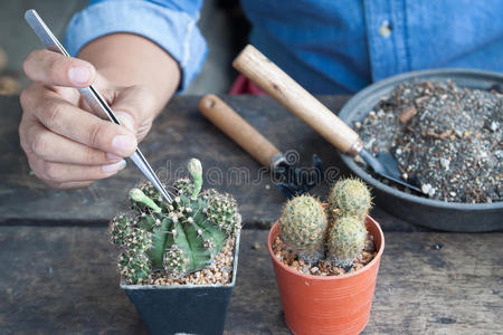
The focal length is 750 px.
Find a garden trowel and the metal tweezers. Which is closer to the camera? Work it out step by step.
Garden trowel: pixel (313, 112), depth ≈ 53.9 cm
Metal tweezers: pixel (92, 96), depth ≈ 46.5 cm
Depths: 46.5 < 53.9
Closer to the camera: metal tweezers
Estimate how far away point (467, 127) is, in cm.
54.9
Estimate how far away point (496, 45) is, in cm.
71.4
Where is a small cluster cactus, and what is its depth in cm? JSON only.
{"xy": [173, 229], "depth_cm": 41.8}
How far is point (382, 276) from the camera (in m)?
0.493
